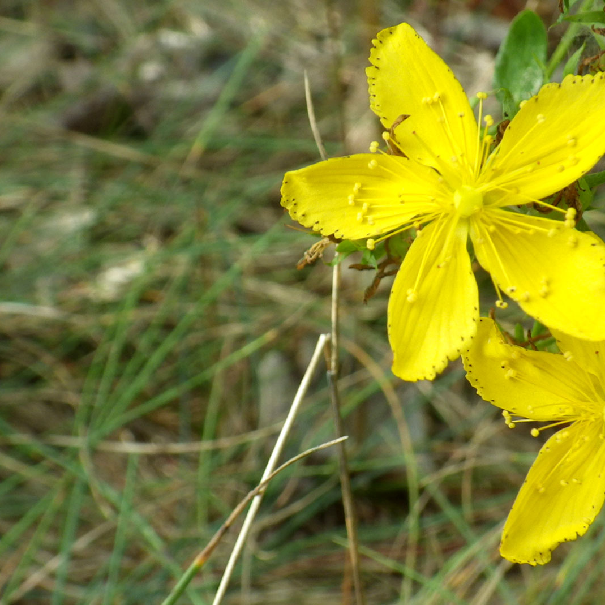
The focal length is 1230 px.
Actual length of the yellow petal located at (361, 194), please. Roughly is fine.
1 cm
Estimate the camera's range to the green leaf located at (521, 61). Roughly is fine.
9 cm
